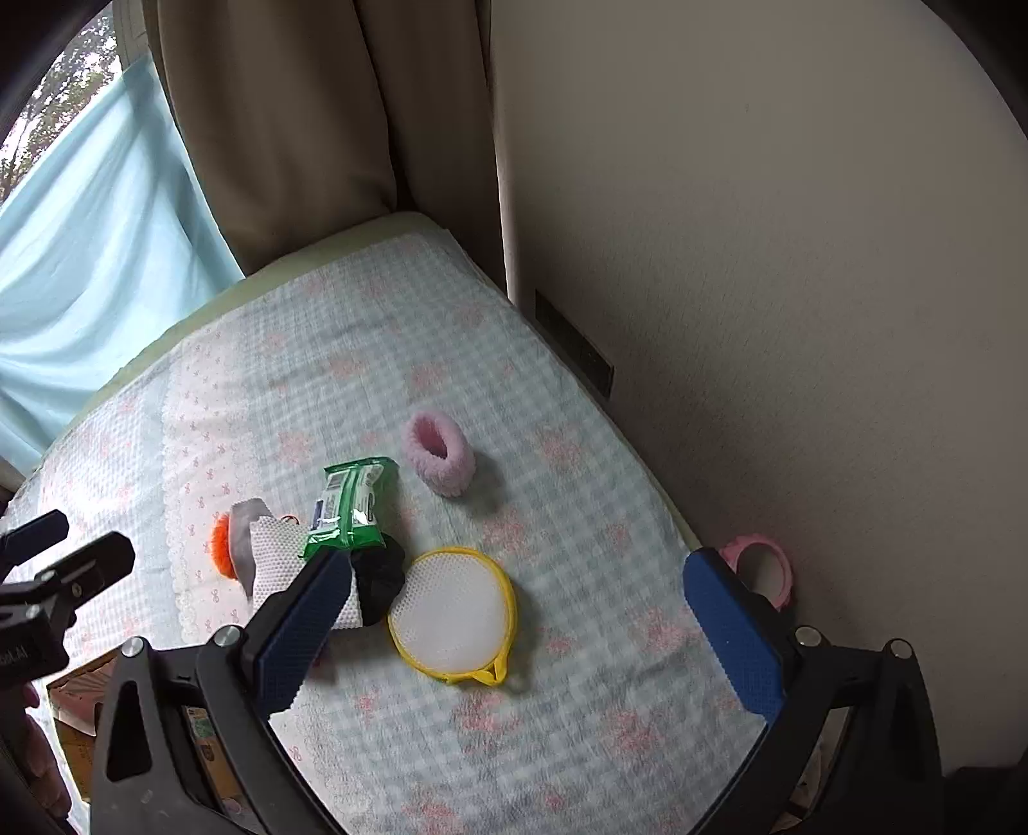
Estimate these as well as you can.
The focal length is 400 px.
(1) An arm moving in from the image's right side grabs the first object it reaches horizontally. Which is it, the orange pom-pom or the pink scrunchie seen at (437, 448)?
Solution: the pink scrunchie
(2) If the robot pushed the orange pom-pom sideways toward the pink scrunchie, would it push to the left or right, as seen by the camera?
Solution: right
